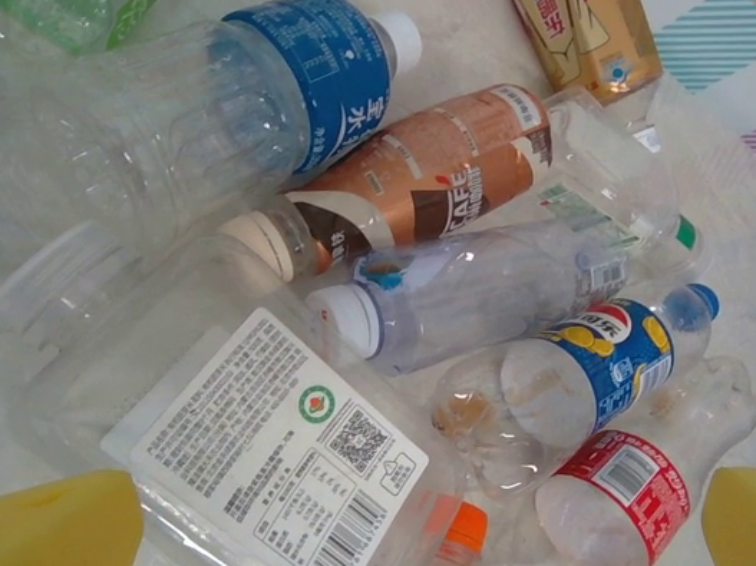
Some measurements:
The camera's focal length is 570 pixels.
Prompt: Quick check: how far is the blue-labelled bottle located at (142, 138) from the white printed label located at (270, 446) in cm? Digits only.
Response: 10.4

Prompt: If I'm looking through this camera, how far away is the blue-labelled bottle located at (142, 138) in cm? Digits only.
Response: 17.4

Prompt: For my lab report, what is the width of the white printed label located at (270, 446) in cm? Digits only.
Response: 5.9

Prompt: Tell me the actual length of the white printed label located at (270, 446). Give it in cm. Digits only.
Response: 8.3

